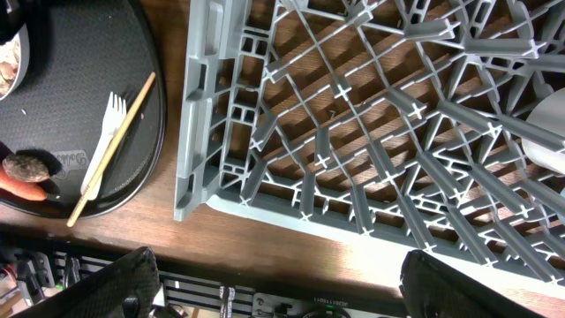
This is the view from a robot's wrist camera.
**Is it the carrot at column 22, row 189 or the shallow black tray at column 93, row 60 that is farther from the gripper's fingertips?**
the carrot

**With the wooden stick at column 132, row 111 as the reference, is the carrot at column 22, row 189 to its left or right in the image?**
left

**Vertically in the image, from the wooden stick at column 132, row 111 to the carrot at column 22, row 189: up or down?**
down

